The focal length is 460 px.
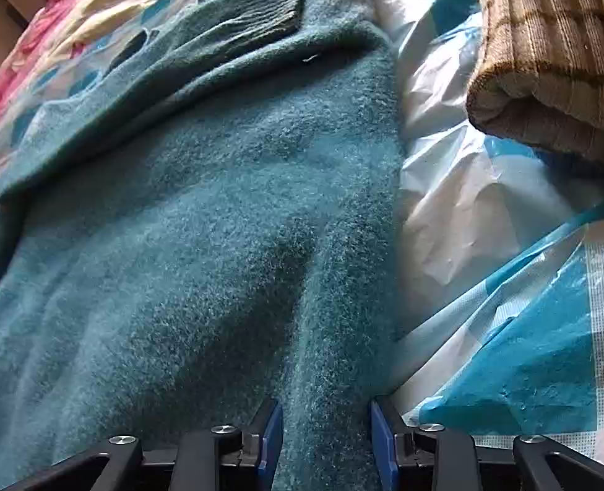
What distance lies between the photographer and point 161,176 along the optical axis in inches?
12.25

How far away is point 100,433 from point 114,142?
0.808ft

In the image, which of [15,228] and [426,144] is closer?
[426,144]

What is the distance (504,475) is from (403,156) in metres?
0.167

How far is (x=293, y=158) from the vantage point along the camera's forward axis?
246 mm

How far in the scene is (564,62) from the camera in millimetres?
124

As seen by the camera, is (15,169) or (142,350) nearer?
(142,350)

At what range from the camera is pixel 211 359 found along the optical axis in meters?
0.193

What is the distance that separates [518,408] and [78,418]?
204mm

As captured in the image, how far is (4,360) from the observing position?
292 mm

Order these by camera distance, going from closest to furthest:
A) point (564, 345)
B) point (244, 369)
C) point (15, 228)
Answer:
point (564, 345) → point (244, 369) → point (15, 228)

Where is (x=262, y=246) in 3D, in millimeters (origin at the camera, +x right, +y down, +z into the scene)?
(-18, 0, 207)

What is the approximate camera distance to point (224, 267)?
213mm

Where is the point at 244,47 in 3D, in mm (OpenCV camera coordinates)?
(-44, -147, 320)

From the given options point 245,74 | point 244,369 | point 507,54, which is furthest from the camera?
point 245,74

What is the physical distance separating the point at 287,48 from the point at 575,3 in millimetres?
200

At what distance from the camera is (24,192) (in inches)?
15.73

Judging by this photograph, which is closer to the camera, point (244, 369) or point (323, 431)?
point (323, 431)

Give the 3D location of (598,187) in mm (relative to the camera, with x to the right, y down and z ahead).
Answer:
(116, -26, 155)

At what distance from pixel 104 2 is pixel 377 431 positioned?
0.848 metres

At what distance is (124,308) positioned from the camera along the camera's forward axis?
0.239m

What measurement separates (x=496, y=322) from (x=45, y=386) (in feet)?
0.844

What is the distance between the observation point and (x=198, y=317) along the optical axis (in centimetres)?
20.3
